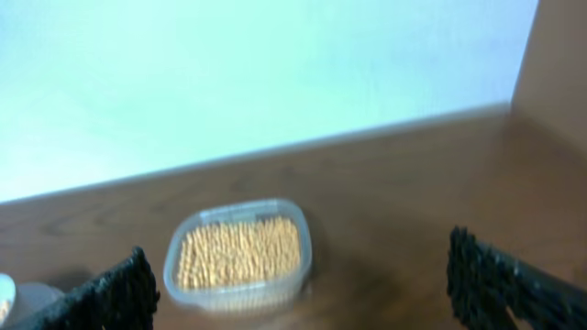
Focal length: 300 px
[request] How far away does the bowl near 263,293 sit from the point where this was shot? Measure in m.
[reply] 0.288 m
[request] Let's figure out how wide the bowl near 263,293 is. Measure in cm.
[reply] 15.8 cm
